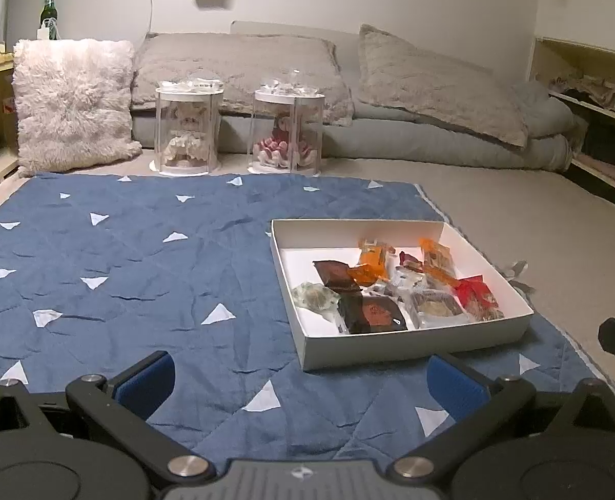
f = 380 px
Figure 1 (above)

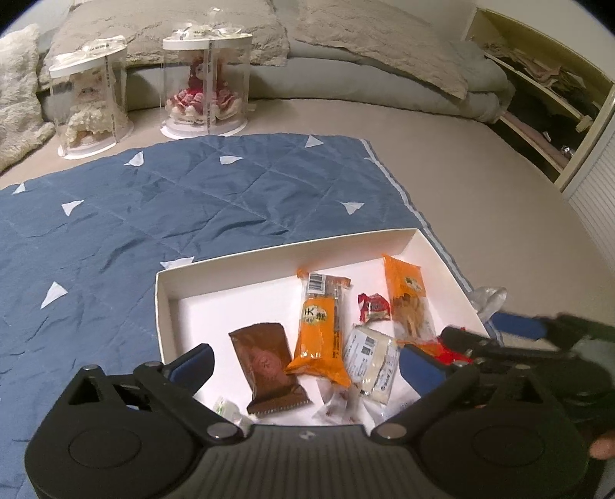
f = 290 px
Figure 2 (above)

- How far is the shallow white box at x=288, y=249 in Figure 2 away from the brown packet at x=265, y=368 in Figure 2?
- 0.124 m
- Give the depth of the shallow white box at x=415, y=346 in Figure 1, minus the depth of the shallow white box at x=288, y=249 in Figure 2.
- 0.112 m
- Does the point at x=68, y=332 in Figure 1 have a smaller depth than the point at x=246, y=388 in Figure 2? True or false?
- False
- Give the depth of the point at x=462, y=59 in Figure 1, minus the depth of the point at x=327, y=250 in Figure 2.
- 1.155 m
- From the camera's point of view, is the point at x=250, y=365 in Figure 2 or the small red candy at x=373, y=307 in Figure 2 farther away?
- The small red candy at x=373, y=307 in Figure 2
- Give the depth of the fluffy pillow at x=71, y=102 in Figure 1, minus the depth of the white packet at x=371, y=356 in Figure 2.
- 0.493 m
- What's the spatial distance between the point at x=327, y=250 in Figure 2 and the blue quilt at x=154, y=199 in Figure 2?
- 0.256 m
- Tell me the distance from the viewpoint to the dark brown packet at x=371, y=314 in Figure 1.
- 0.441 m
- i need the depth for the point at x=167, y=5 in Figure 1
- 1.161 m
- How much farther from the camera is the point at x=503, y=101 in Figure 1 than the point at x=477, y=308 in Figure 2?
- 0.958 m
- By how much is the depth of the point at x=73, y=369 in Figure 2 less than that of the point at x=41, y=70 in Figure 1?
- 0.490 m
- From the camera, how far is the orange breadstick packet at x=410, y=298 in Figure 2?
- 0.313 m
